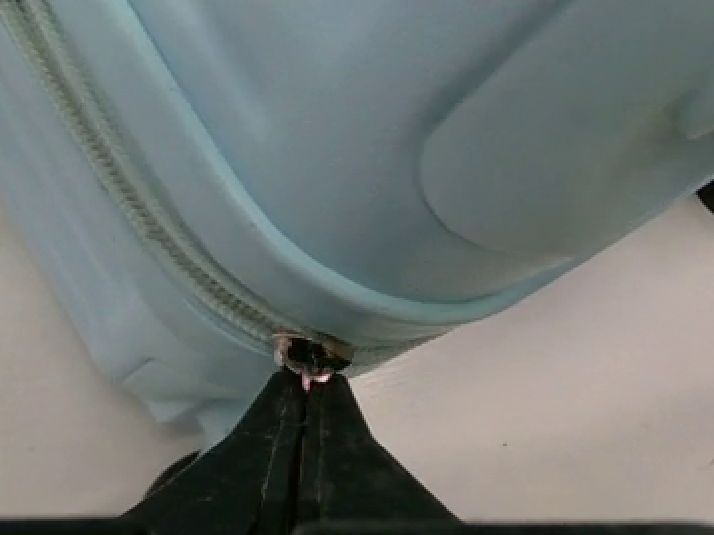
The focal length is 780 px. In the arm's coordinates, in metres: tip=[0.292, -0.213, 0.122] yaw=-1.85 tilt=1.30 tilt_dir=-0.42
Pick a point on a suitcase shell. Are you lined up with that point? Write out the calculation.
Suitcase shell: at (404, 60)
Going straight down, the gripper lands at: (316, 375)
Offset right in the image ≈ -0.017 m (as if seen from straight overhead; perspective puts the point's pixel right of the landing spot)
Offset up in the image ≈ 0.021 m
Image right, in the arm's axes = (cos(yaw), sin(yaw)) = (cos(-1.85), sin(-1.85)) = (-0.276, -0.961)
Image up, in the arm's axes = (-sin(yaw), cos(yaw)) = (0.961, -0.276)
Move = offset right × image right + offset up × image up = -0.017 × (-0.276, -0.961) + 0.021 × (0.961, -0.276) = (0.025, 0.011) m
Target = tip + move = (0.292, -0.213) + (0.025, 0.011) = (0.317, -0.202) m
Distance to move = √(0.025² + 0.011²) = 0.027 m
Lined up (within 0.02 m)? 0.027 ≥ 0.02, so no
